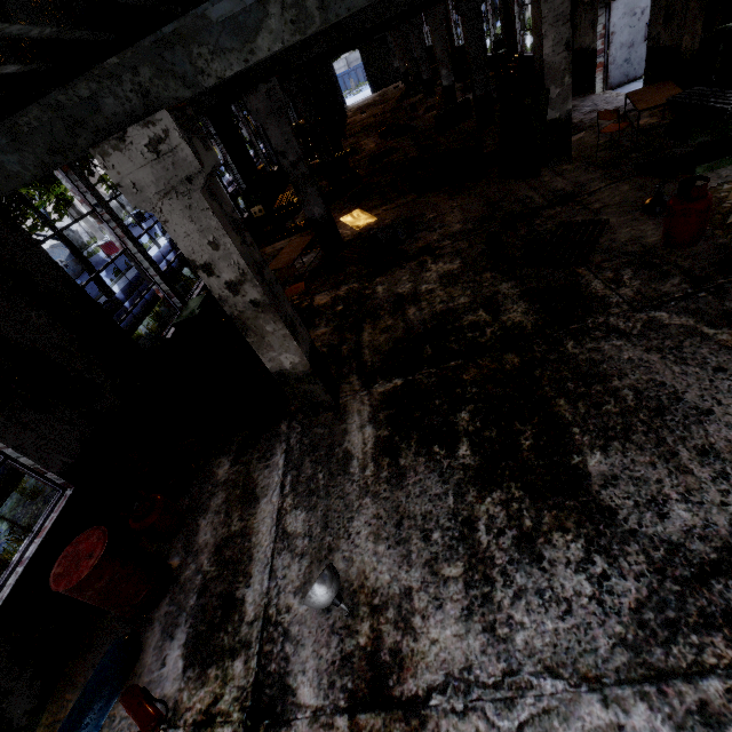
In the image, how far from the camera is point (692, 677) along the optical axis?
2424 mm

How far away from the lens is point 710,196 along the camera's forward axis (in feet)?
16.0

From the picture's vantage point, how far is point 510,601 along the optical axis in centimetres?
307

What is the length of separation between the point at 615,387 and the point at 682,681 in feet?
8.59

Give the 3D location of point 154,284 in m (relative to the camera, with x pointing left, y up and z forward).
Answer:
(4.34, 1.68, 7.52)

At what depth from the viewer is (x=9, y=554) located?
5578mm

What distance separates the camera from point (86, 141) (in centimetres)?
328

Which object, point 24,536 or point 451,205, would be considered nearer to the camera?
point 24,536

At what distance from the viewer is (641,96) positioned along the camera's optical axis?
26.2ft

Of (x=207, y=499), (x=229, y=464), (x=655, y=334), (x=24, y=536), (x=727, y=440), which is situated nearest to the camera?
(x=727, y=440)

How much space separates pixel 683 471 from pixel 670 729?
6.26 feet

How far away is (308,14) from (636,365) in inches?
185

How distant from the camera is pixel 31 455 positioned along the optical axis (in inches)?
173

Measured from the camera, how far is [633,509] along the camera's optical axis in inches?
127

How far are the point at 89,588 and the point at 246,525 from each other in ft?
5.22

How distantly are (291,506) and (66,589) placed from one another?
2.27 m

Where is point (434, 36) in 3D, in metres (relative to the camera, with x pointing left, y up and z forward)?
(-3.03, 14.68, 16.28)

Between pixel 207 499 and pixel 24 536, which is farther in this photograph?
pixel 24 536

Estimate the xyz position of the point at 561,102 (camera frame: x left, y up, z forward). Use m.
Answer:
(-4.31, 5.83, 8.09)

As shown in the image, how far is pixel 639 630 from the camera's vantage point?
2670mm

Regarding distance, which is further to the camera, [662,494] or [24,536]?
[24,536]

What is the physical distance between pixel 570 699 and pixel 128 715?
3.96 m

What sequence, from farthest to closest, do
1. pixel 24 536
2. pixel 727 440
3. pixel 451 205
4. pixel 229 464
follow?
pixel 451 205, pixel 24 536, pixel 229 464, pixel 727 440
